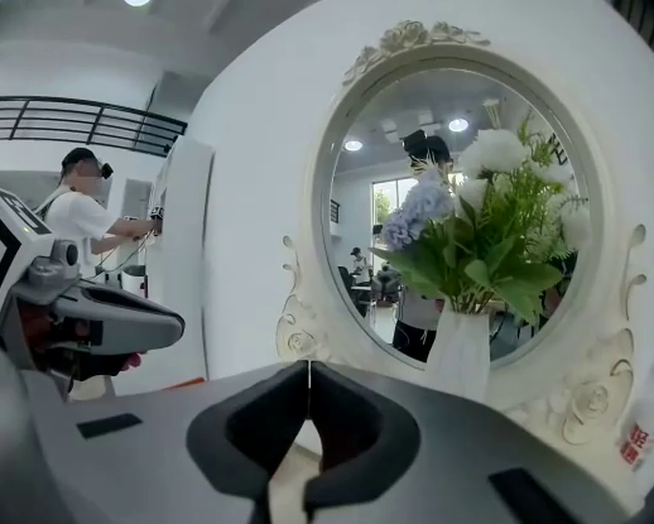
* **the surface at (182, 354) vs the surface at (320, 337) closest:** surface at (320, 337)
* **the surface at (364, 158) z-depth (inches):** 13.9
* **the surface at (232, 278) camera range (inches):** 28.8
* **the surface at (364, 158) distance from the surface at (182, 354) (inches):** 52.1
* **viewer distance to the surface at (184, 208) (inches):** 37.0
